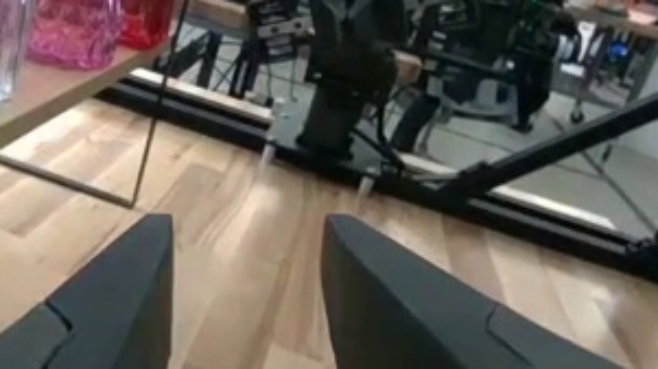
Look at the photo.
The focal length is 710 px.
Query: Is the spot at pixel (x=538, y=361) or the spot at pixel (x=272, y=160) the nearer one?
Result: the spot at pixel (x=538, y=361)
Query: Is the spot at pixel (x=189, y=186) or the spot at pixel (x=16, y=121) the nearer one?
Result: the spot at pixel (x=16, y=121)
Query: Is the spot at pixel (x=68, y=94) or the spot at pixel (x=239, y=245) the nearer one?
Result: the spot at pixel (x=68, y=94)
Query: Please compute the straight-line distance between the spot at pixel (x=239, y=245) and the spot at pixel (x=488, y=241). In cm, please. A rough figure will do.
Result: ~29 cm
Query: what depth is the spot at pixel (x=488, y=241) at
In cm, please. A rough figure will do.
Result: ~75 cm
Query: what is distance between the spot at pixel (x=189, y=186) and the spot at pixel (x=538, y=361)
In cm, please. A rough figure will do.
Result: ~58 cm
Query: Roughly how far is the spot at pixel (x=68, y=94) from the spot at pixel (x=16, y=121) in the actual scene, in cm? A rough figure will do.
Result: ~6 cm
